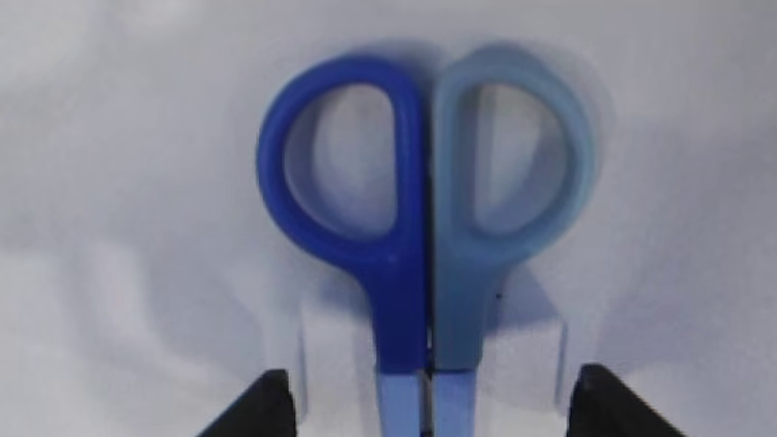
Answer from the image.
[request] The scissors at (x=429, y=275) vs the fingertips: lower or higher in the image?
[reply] higher
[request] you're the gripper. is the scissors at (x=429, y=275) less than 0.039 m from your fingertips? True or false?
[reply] true
